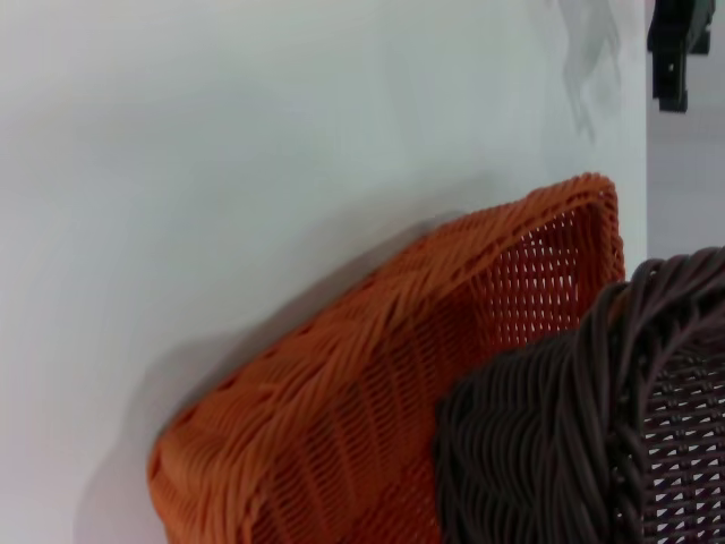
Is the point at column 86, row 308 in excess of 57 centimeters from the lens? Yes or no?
No
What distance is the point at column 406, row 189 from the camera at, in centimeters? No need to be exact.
38 centimeters
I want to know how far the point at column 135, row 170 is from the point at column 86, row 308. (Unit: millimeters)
54 millimeters
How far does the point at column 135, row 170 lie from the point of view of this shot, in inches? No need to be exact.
10 inches
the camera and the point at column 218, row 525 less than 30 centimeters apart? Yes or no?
Yes
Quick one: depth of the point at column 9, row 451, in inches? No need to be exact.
9 inches
